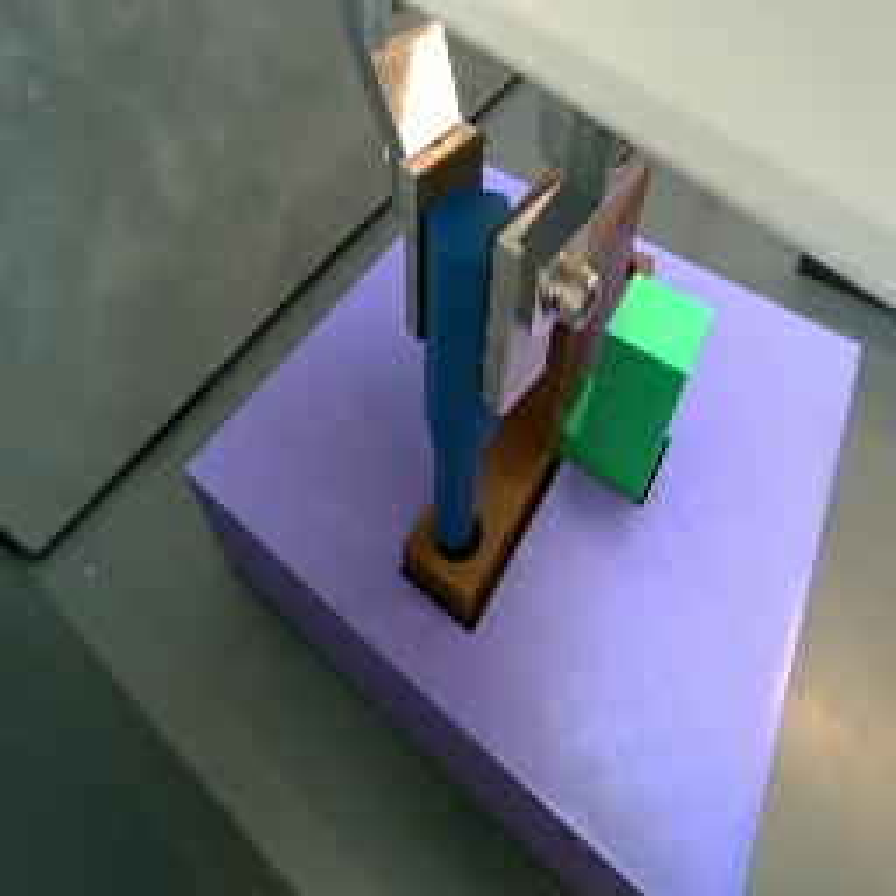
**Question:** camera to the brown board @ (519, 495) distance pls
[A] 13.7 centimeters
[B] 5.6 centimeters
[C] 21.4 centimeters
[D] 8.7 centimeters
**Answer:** [C]

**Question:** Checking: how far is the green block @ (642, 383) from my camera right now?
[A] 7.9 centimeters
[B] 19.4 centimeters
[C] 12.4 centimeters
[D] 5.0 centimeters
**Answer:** [B]

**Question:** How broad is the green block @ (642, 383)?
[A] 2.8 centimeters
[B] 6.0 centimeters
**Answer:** [A]

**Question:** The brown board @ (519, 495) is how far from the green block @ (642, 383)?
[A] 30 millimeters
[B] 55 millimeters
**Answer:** [B]

